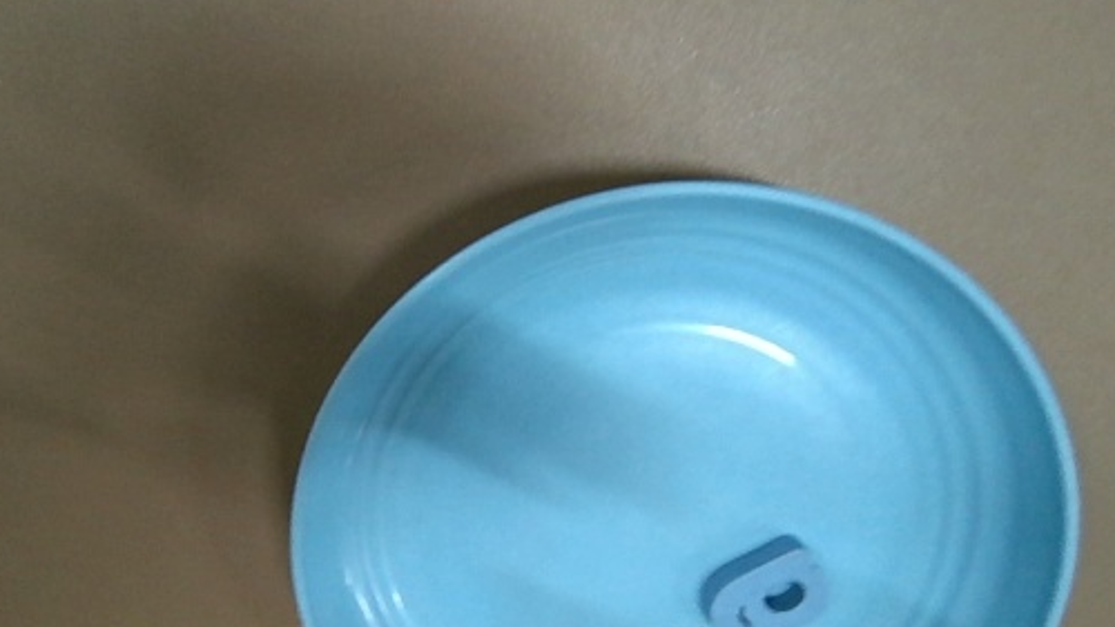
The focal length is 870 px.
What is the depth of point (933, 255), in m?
0.194
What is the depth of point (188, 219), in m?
0.224
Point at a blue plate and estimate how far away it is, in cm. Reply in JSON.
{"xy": [692, 404], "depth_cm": 22.6}
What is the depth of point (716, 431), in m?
0.228
